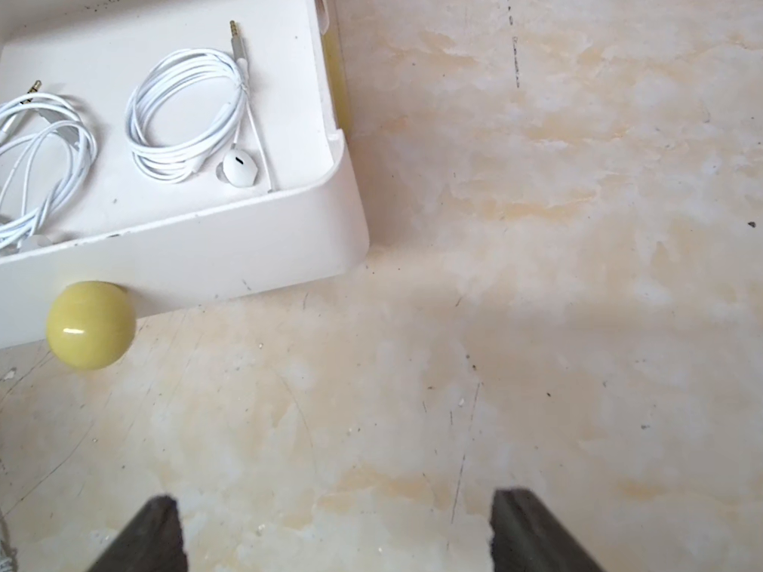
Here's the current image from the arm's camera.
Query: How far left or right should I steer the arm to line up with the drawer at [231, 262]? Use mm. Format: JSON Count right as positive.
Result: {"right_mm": -37}
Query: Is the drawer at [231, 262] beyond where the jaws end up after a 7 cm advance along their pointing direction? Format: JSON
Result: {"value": true}
